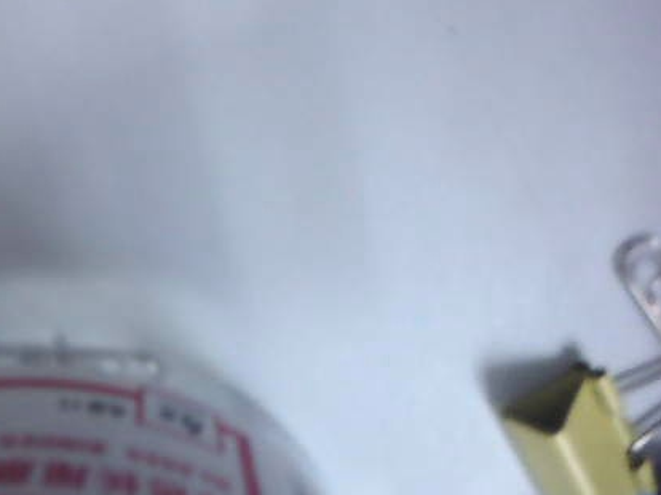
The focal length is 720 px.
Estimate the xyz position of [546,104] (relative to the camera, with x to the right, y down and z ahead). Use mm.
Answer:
(29, -19, 103)

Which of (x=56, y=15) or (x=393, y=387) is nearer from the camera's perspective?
(x=56, y=15)

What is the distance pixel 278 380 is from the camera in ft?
0.347

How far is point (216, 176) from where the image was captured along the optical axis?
0.096m

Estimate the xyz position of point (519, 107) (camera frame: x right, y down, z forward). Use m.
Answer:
(0.026, -0.019, 0.103)

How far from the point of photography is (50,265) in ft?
0.308

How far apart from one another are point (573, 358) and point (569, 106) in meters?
0.039

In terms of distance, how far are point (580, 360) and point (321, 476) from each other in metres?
0.044

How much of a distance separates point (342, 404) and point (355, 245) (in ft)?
0.083

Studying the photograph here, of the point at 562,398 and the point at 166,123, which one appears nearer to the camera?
the point at 166,123

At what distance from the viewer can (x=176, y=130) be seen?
0.093 m

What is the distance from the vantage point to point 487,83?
3.97 inches

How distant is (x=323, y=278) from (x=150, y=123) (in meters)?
0.032

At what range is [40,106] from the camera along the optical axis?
0.088 m

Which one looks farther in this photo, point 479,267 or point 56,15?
point 479,267

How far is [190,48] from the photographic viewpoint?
3.58 inches

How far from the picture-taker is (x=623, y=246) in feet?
0.368

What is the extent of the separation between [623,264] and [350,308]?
0.042m

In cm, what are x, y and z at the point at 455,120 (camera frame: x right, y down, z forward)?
(1.7, -1.7, 10.1)

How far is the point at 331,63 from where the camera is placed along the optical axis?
0.312 ft
